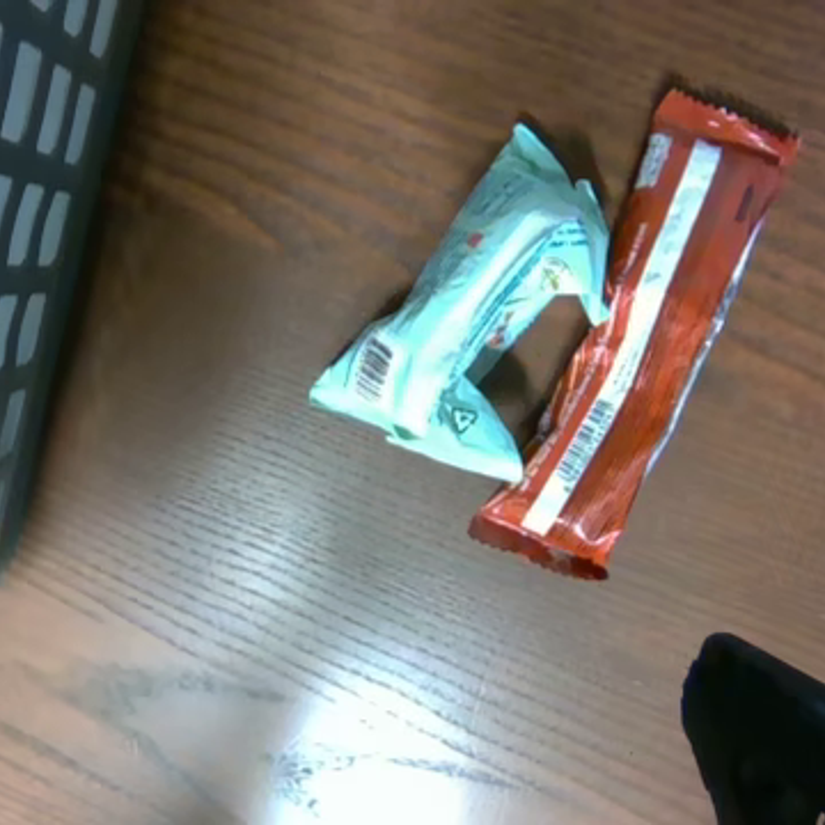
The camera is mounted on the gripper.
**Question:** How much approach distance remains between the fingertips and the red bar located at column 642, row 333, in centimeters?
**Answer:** Around 16.8 cm forward.

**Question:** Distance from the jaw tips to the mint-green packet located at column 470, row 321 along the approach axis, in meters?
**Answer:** 0.160 m more.

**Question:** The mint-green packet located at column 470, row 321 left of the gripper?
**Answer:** No

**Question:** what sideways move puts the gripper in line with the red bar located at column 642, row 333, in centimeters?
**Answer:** Looks like 10.7 cm right.

